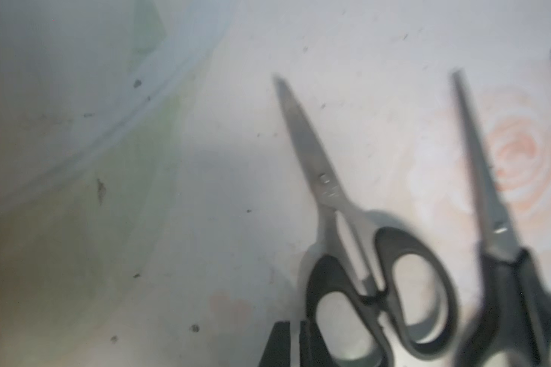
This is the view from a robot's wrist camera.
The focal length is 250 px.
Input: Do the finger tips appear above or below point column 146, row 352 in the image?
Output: above
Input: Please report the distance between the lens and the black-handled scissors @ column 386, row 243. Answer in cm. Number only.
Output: 9.9
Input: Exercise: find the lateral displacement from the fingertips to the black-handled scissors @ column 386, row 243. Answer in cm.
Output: right 3.6
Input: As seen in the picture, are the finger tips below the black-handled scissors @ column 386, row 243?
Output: yes
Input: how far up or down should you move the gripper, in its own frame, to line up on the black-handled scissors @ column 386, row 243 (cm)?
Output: up 2.2
